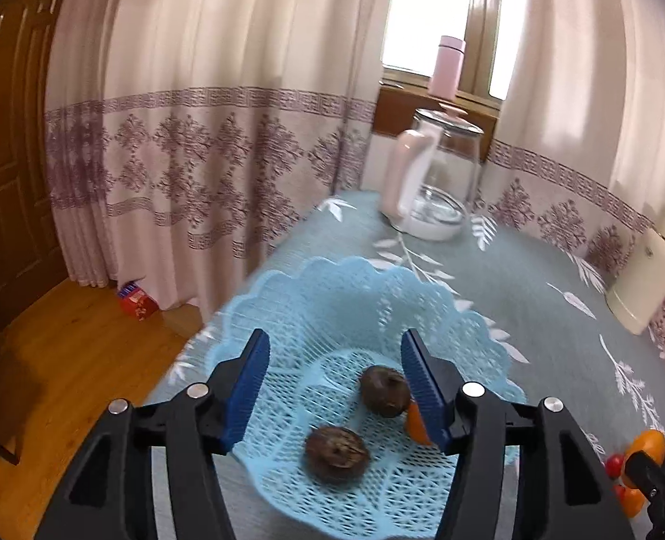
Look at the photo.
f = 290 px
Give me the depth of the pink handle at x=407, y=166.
0.345 m
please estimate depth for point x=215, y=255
0.809 m
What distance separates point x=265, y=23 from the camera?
0.444 m
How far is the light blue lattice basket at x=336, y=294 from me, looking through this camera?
0.240 m
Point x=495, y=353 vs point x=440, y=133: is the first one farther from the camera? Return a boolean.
false
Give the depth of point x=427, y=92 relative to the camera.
0.533 m
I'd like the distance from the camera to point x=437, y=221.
0.420 m
